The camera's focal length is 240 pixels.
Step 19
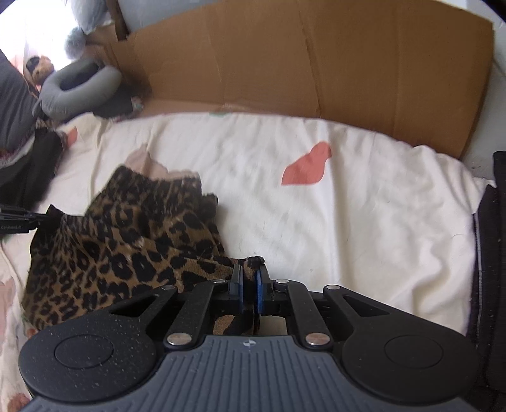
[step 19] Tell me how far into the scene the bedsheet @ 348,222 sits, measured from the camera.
Seen from the camera, the bedsheet @ 348,222 lies at a depth of 0.209 m.
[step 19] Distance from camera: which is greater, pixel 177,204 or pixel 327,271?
Measured from the camera, the farther of pixel 177,204 and pixel 327,271 is pixel 177,204.
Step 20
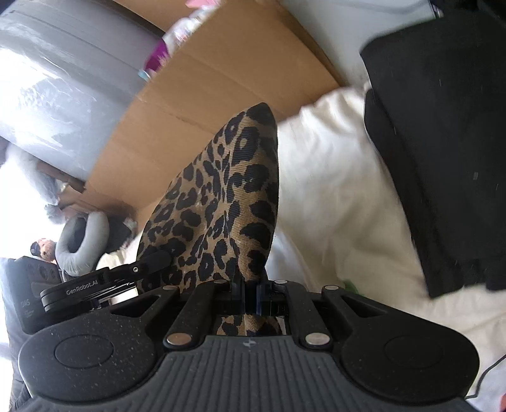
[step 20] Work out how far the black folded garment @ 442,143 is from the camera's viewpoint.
The black folded garment @ 442,143 lies at roughly 0.143 m from the camera.
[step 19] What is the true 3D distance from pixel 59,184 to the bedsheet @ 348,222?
Pixel 59,184 and the bedsheet @ 348,222 sit about 0.540 m from each other.
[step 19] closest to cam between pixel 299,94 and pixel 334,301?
Of pixel 299,94 and pixel 334,301, the lower depth value goes to pixel 334,301.
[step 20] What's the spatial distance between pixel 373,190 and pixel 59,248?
The actual distance between pixel 373,190 and pixel 59,248 is close to 0.994 m.
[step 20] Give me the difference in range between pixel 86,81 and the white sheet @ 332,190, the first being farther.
Relative to the white sheet @ 332,190, pixel 86,81 is further back by 0.117 m.
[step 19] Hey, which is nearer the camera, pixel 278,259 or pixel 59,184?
Comparing how far pixel 278,259 and pixel 59,184 are from the camera, the nearer is pixel 278,259.
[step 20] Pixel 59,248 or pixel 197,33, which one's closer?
Looking at pixel 197,33 and pixel 59,248, what sits nearer the lens is pixel 197,33.
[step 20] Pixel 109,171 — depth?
Seen from the camera, pixel 109,171 lies at a depth of 0.566 m.
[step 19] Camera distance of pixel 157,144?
The z-distance from the camera to pixel 157,144 is 0.369 m.
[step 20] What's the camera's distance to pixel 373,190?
Pixel 373,190 has a depth from the camera of 0.203 m.
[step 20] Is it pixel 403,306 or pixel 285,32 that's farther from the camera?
Checking pixel 403,306 against pixel 285,32, the farther from the camera turns out to be pixel 285,32.
